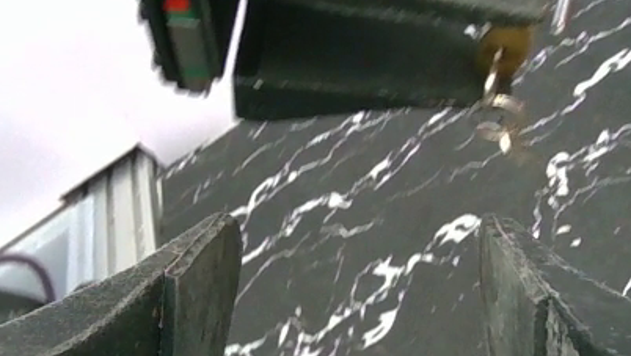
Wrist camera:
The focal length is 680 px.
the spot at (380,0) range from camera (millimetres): 155
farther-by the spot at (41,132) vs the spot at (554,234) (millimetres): 279
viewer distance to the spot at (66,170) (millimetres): 679
